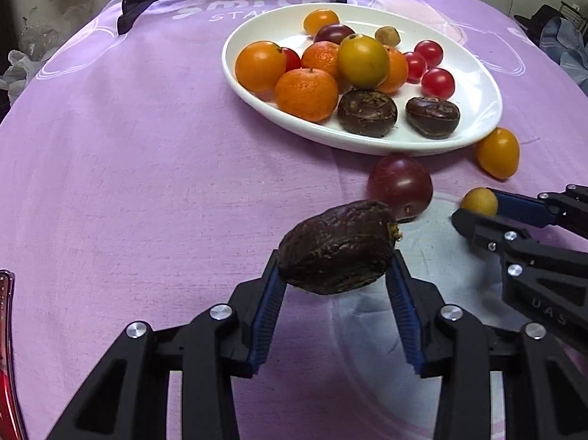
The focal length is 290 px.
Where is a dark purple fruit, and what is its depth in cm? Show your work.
Position in the image: (400, 184)
Opposite edges: (376, 165), (427, 206)
Apparent size = sqrt((427 - 376)^2 + (206 - 165)^2) = 65 px
Actual size: about 3.8 cm
Distance from the camera = focal length * actual size / apparent size = 290 * 3.8 / 65 = 17.0 cm
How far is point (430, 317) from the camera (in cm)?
7.4
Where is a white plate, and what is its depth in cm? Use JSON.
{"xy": [476, 97], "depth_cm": 24.9}
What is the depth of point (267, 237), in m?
0.16
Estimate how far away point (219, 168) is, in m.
0.18
